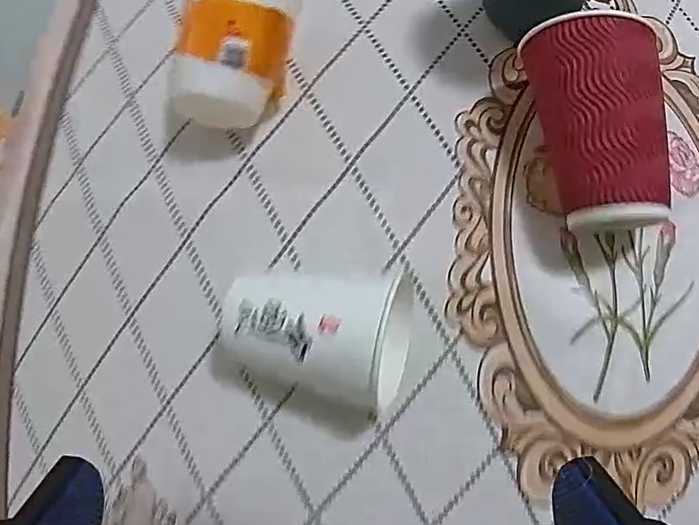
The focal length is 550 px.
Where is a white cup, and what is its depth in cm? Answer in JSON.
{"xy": [328, 334], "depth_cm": 26.1}
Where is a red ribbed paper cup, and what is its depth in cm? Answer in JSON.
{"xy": [592, 67], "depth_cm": 24.6}
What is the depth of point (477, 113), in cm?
33.1
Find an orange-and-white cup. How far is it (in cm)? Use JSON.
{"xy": [238, 22], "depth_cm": 29.6}
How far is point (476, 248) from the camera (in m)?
0.319
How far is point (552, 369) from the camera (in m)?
0.301
